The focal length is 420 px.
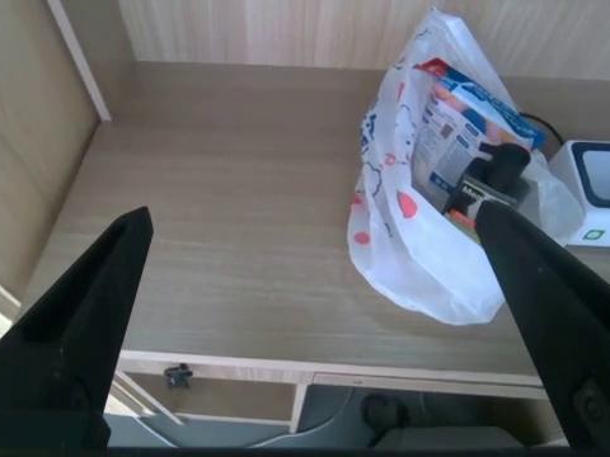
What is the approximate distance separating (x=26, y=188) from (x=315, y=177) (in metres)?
0.334

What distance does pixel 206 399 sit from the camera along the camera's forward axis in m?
0.918

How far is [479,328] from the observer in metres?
0.440

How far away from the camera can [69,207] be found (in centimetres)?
48.4

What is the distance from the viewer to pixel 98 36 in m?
0.523

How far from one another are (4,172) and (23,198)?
0.040 metres

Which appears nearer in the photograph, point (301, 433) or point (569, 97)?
point (569, 97)

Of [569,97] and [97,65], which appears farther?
[569,97]

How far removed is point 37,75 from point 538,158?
56.1cm

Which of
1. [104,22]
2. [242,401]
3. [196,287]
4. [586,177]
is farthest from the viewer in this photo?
[242,401]

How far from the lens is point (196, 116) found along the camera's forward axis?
0.590m

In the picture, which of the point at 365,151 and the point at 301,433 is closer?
the point at 365,151

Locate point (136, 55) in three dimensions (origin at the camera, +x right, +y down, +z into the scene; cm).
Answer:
(-26.4, -27.0, 64.3)

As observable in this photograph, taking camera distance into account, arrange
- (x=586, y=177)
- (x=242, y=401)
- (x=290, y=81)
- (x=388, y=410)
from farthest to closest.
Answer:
(x=388, y=410) → (x=242, y=401) → (x=290, y=81) → (x=586, y=177)

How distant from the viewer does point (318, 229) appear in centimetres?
49.3

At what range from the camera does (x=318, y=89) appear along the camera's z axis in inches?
25.16

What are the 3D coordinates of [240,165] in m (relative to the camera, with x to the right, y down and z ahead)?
(-0.085, -0.080, 0.541)

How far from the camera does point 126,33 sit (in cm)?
60.7

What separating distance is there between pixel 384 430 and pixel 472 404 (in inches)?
9.19

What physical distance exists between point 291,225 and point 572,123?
440 millimetres

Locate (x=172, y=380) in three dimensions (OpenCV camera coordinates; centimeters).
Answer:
(-14.5, 16.4, 44.4)

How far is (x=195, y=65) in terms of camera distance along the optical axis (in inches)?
25.73

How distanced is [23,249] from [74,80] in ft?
0.720
